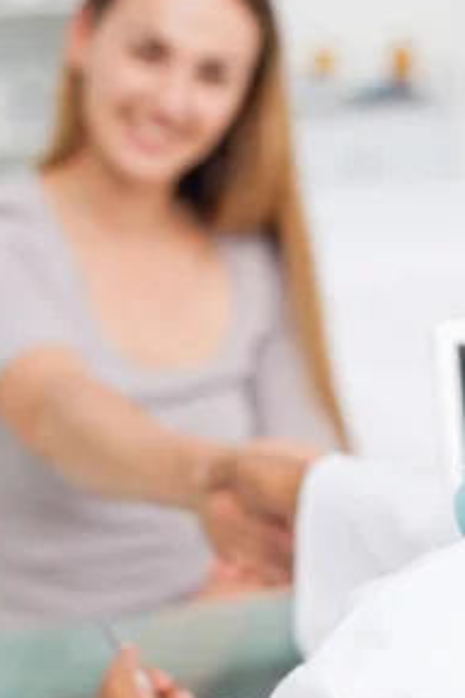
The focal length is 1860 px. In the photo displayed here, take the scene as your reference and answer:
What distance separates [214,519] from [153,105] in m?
0.42

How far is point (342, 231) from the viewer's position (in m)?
2.12

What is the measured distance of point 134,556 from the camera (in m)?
1.74

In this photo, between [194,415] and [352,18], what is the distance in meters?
3.26

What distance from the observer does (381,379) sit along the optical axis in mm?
2034

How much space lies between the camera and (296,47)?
482 centimetres

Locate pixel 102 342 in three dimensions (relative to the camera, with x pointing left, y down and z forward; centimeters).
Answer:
(12, -1, 172)

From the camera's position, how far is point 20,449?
170 centimetres

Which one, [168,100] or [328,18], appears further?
[328,18]

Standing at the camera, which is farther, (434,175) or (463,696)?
(434,175)

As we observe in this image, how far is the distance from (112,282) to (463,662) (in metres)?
1.16

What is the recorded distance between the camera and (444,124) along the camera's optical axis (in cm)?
446

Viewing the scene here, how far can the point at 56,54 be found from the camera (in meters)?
4.57

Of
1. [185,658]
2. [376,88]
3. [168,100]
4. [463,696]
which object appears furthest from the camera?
[376,88]

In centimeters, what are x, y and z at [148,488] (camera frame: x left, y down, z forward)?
(7, 12, 158)

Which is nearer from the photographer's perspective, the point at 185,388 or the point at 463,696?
the point at 463,696

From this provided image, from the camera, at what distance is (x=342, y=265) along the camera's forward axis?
204 cm

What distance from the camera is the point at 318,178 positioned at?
4.32 metres

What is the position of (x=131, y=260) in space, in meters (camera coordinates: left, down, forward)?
(0.10, -0.08, 1.78)

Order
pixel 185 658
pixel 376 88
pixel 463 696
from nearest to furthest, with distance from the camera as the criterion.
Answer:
1. pixel 463 696
2. pixel 185 658
3. pixel 376 88

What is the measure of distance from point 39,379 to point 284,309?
0.33 m

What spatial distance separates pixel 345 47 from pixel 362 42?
0.05 m

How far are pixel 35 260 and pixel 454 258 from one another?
0.55 metres
